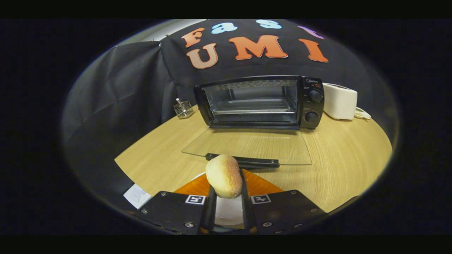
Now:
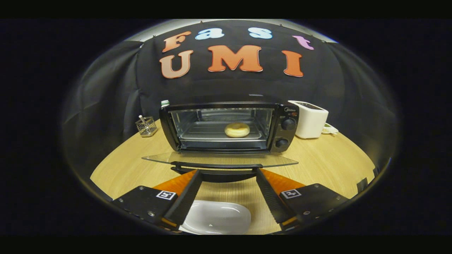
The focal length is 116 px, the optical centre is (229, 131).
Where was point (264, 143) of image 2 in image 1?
[293, 117]
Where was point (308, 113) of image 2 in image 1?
[336, 91]
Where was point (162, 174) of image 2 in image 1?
[193, 146]
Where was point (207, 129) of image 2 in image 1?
[239, 106]
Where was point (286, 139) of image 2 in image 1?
[315, 112]
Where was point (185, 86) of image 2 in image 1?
[217, 74]
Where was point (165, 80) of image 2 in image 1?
[197, 71]
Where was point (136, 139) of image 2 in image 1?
[174, 121]
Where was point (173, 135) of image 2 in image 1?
[207, 110]
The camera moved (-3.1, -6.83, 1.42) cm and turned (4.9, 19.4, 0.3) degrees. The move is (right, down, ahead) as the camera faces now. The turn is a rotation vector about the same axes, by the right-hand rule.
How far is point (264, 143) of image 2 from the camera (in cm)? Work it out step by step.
Same point in image 1: (293, 117)
Lens distortion: too large to triangulate
Estimated depth ≈ 37.3 cm
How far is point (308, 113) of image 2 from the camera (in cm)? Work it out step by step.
Same point in image 1: (336, 91)
Lens distortion: too large to triangulate
Estimated depth ≈ 40.8 cm
